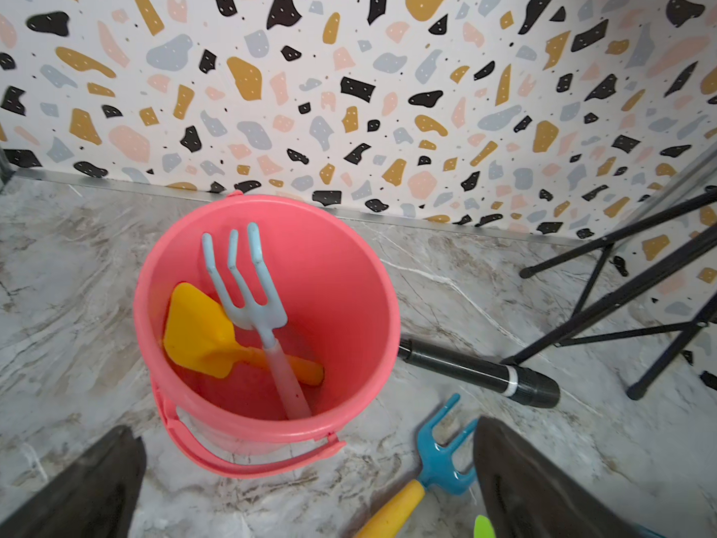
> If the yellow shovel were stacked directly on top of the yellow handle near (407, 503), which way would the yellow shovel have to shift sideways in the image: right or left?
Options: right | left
right
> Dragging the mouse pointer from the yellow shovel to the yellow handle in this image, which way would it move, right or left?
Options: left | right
right
